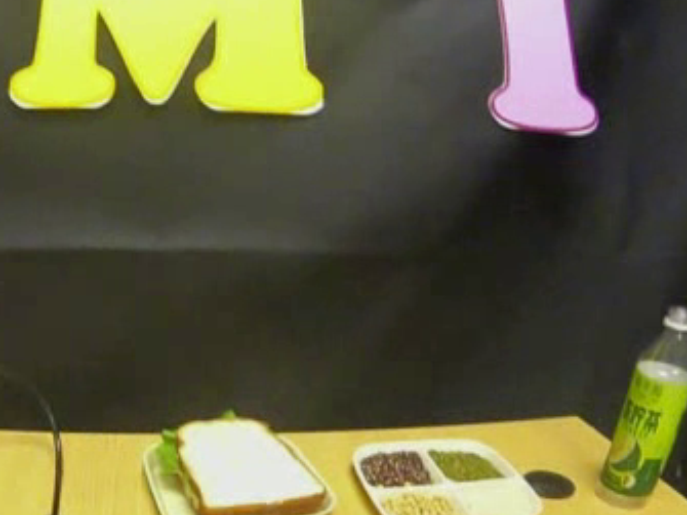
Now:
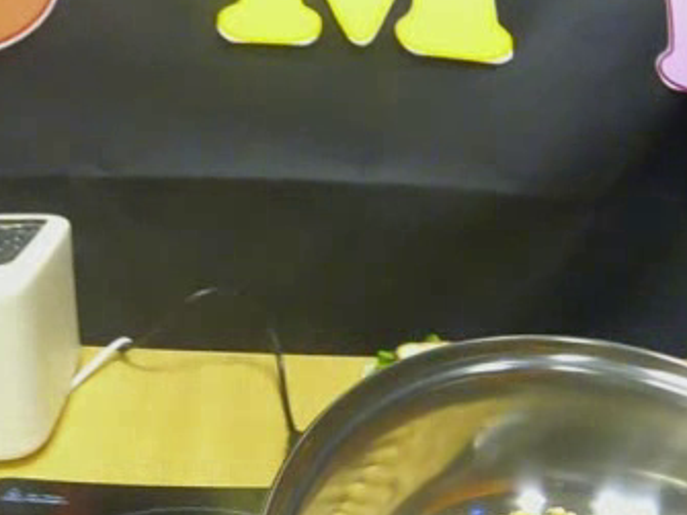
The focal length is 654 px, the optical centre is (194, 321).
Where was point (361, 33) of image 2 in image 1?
[157, 91]
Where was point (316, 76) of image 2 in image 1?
[113, 138]
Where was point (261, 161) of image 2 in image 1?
[51, 229]
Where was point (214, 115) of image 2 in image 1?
[8, 183]
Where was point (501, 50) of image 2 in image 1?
[309, 100]
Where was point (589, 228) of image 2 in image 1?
[419, 283]
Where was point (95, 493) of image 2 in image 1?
out of view
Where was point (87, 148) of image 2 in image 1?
out of view
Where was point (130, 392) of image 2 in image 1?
out of view
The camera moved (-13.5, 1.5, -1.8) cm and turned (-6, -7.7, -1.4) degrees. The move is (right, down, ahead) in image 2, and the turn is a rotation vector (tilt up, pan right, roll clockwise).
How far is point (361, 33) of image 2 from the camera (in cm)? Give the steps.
Same point in image 1: (157, 91)
Lens distortion: too large to triangulate
Depth ≈ 68.1 cm
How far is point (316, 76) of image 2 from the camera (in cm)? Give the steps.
Same point in image 1: (113, 138)
Lens distortion: too large to triangulate
Depth ≈ 68.8 cm
